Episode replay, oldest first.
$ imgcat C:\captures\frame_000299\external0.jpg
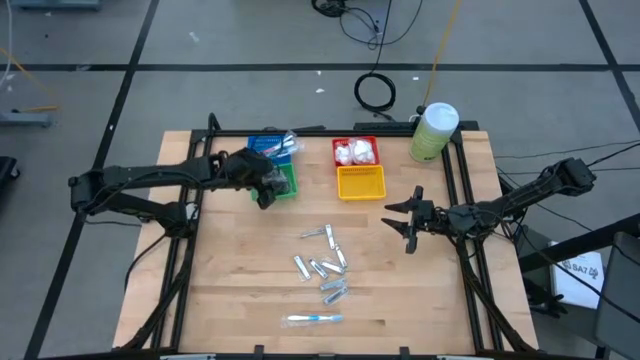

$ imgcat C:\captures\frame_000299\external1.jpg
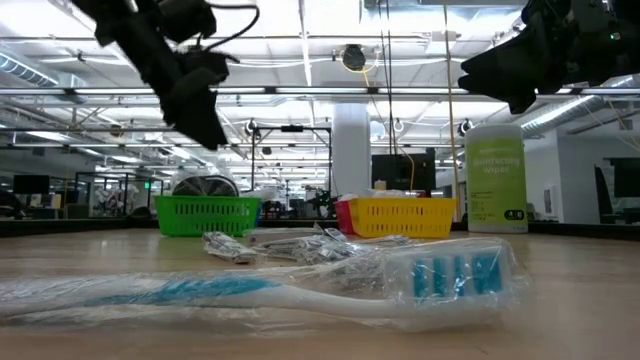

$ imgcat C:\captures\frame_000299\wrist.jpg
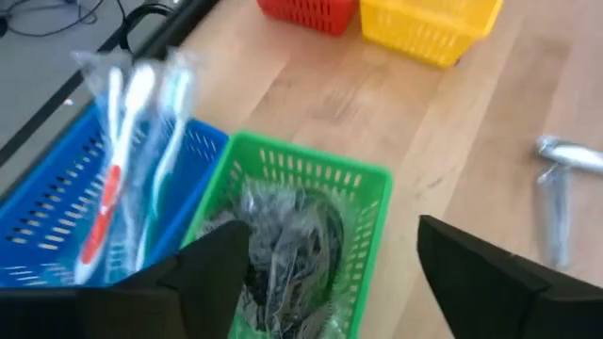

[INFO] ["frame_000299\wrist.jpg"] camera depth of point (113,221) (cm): 21.5
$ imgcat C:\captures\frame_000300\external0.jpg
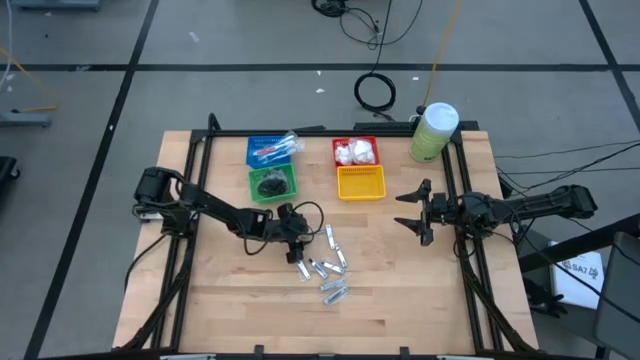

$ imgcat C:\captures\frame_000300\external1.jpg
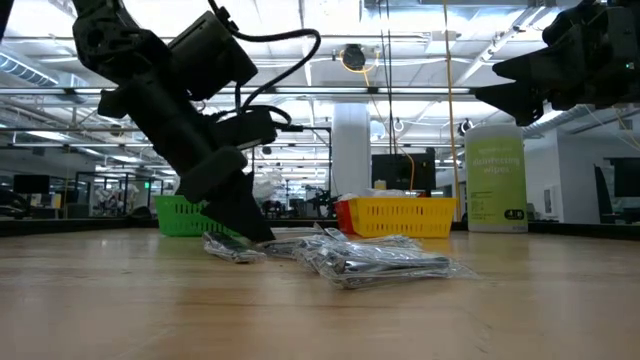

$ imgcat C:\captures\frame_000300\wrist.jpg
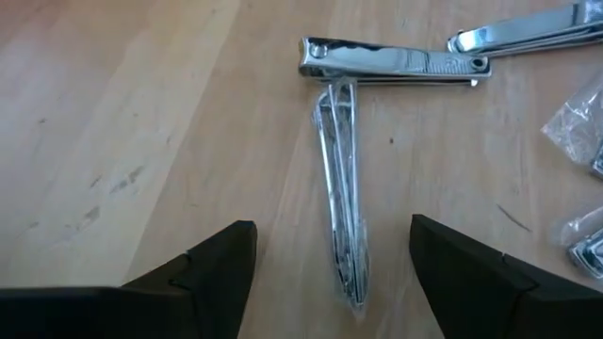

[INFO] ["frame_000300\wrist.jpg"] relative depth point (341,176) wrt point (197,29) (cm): -3.7
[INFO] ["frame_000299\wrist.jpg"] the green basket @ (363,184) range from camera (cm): 20.4
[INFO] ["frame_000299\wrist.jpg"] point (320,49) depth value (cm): 30.7
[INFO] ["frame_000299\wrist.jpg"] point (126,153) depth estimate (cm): 20.3
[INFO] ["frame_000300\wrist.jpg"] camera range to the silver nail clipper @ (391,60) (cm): 12.6
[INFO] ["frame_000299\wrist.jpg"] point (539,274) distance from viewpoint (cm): 6.5
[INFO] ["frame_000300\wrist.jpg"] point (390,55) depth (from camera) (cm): 12.7
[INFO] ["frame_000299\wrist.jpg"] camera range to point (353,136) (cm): 26.2
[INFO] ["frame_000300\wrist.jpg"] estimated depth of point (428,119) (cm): 12.5
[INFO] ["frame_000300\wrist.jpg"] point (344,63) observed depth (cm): 12.2
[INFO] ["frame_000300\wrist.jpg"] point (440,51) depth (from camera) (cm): 13.8
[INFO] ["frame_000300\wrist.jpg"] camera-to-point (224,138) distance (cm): 12.2
